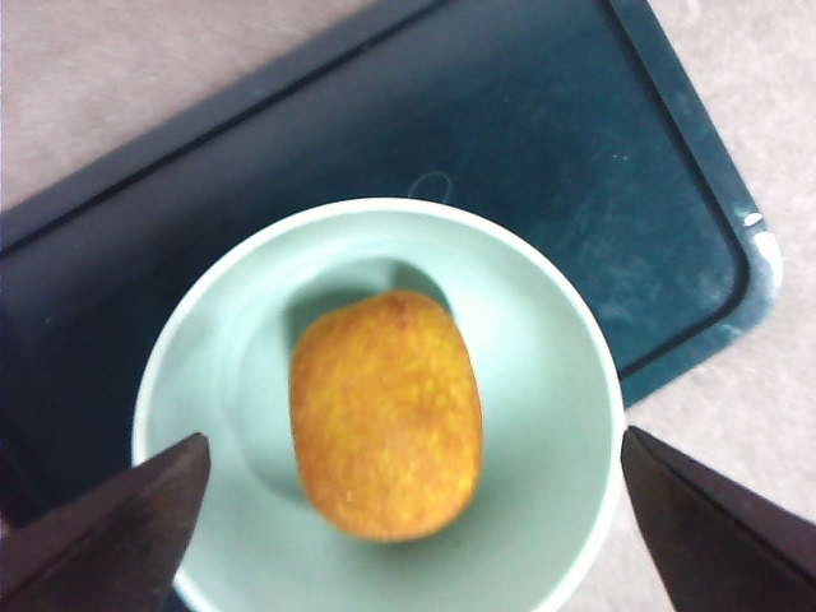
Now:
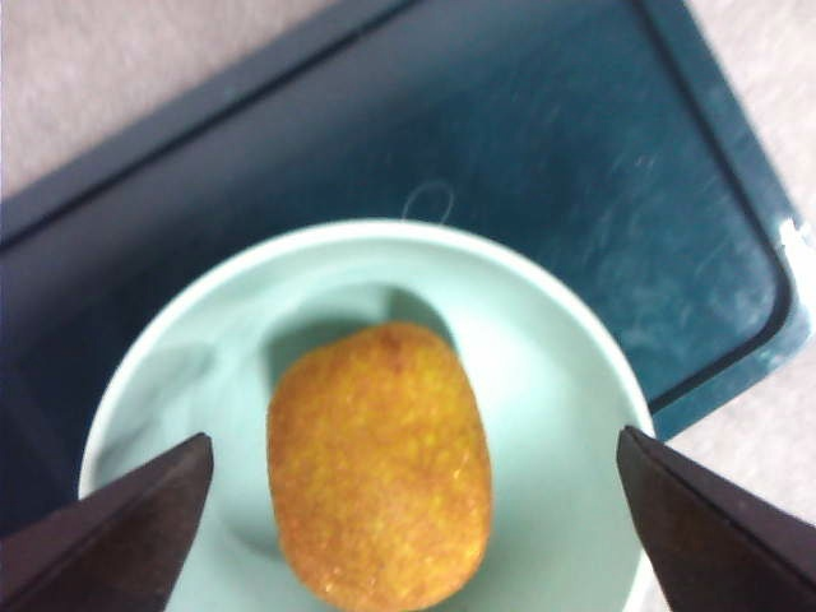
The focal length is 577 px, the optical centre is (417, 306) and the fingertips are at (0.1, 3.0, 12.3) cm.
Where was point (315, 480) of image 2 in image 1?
[331, 417]
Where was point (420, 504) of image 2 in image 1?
[420, 439]
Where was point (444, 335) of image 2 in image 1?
[442, 302]
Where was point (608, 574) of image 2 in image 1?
[579, 503]
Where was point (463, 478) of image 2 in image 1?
[457, 419]
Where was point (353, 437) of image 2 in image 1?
[364, 382]
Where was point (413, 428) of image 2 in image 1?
[415, 375]
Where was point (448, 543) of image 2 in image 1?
[444, 474]
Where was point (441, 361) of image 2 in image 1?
[440, 322]
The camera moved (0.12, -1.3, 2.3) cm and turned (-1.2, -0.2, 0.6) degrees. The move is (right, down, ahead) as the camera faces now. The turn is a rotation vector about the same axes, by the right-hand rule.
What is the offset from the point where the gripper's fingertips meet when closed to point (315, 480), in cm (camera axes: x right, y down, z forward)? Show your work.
Same point in image 1: (331, 417)
Lens distortion: small
Corrected for the turn = (331, 417) rotated by (1.2, 0.2, -0.6) degrees = (334, 405)
Disparity in y = 405 - 480 = -75 px
Pixels from centre = 405 - 306 = 99 px
Depth = (focal length * move down - pixels from centre * move ahead) / disparity = (577 * (-1.3) - 99 * 2.3) / (-75) = (-750.1 - 227.7) / (-75) = -977.8 / (-75) = 13.0 cm
Right of the camera = (x - centre x) * depth / focal length = (315 - 417) * 13.0 / 577 = -2.3 cm
Down from the camera = (y - centre y) * depth / focal length = (480 - 306) * 13.0 / 577 = 3.9 cm
From the fingertips = (right, down, depth) - fingertips = (-2.3, 3.9, 13.0) - (0.1, 3.0, 12.3) = (-2.4, 0.9, 0.7) cm
Between the fingers? maybe
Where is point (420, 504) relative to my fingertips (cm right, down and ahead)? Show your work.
Same point in image 1: (420, 439)
Lens distortion: small
Corrected for the turn = (420, 439) rotated by (1.2, 0.2, -0.6) degrees = (423, 426)
Disparity in y = 426 - 504 = -78 px
Pixels from centre = 426 - 306 = 120 px
Depth = (focal length * move down - pixels from centre * move ahead) / disparity = (577 * (-1.3) - 120 * 2.3) / (-78) = (-750.1 - 276) / (-78) = -1026.1 / (-78) = 13.2 cm
Right of the camera = (x - centre x) * depth / focal length = (420 - 417) * 13.2 / 577 = 0.1 cm
Down from the camera = (y - centre y) * depth / focal length = (504 - 306) * 13.2 / 577 = 4.5 cm
From the fingertips = (right, down, depth) - fingertips = (0.1, 4.5, 13.2) - (0.1, 3.0, 12.3) = (0.0, 1.5, 0.9) cm
Between the fingers? maybe
